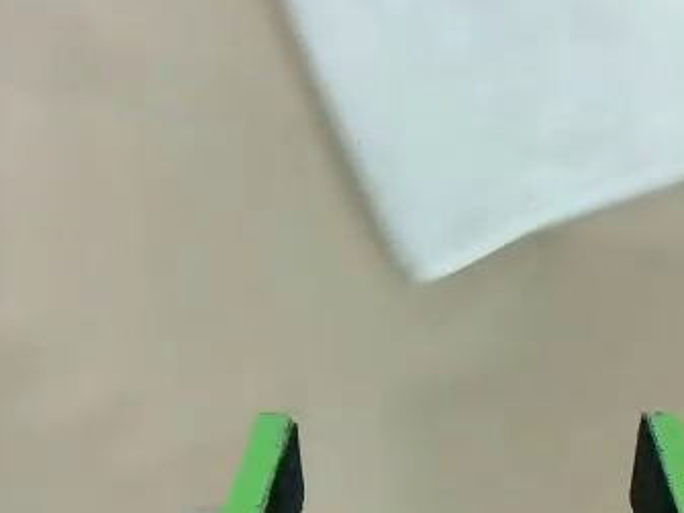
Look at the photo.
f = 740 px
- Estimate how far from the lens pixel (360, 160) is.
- 289 mm
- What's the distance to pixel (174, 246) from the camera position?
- 307 mm
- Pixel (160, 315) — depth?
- 317 mm
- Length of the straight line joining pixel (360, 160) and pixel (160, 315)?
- 111 mm
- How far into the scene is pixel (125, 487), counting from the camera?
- 347 mm
